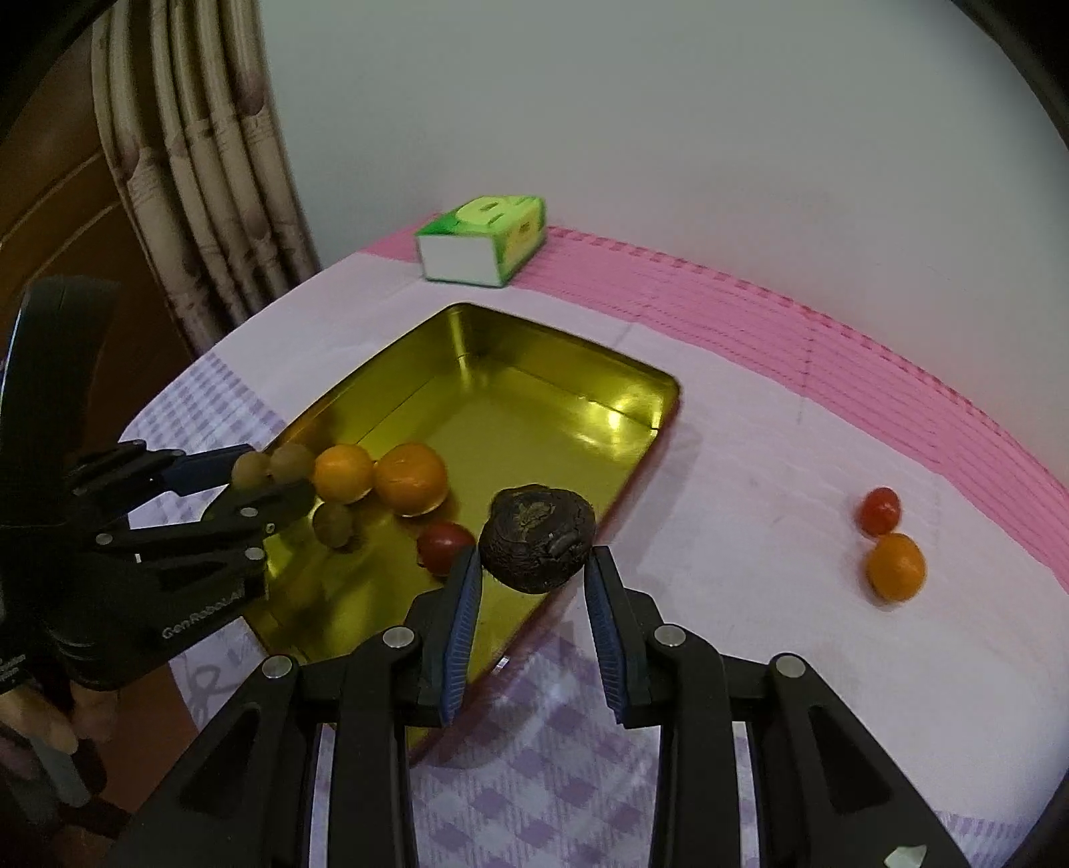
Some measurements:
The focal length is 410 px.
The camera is 7.7 in above the work surface.
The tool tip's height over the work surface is 2.9 in.
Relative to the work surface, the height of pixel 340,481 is 1.0 in.
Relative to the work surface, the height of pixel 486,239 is 2.0 in.
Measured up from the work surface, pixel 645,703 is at 4.6 in.
